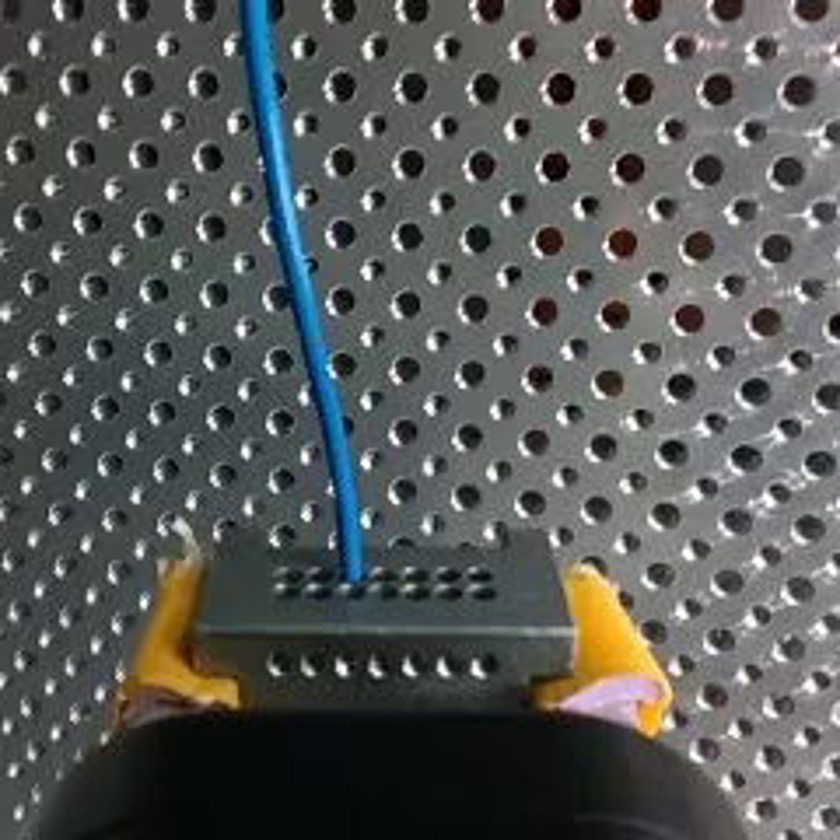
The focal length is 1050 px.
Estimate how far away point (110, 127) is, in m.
0.31
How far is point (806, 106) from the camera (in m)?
0.27
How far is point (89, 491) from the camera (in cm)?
36.3
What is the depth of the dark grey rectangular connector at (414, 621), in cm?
11.2
